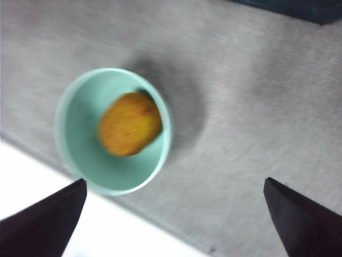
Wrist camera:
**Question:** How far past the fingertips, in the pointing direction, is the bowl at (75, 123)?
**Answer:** 5.6in

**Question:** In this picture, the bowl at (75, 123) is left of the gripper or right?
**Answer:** left

